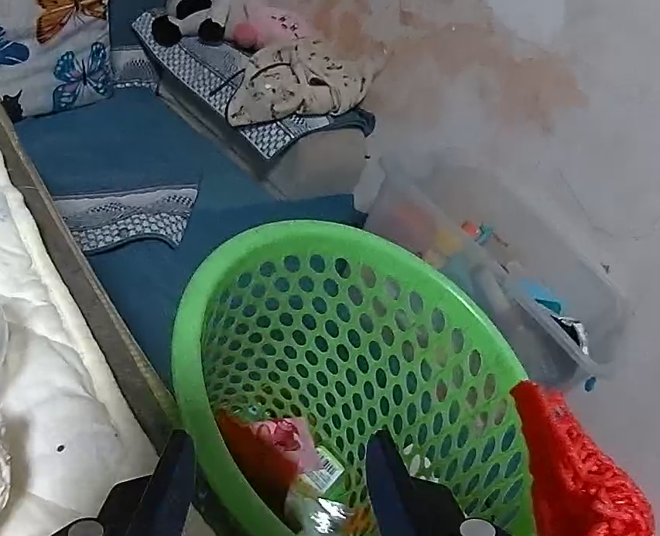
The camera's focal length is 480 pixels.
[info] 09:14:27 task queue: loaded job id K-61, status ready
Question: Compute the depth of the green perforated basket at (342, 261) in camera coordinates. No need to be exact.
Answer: 14 inches

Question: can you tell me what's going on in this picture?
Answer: a gripper is held over a green plastic basket with a few colorful bits inside, next to a white quilted surface, some blue fabric, a clear plastic tub and a worn wall.

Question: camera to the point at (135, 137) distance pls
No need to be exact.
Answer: 38 inches

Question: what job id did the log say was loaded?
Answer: the loaded job id was K-61.

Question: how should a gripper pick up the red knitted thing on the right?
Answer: pinch a thick fold of it and lift slowly so the knit doesn't snag.

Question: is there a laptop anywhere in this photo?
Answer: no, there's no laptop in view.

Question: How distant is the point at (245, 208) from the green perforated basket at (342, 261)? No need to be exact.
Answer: 22 inches

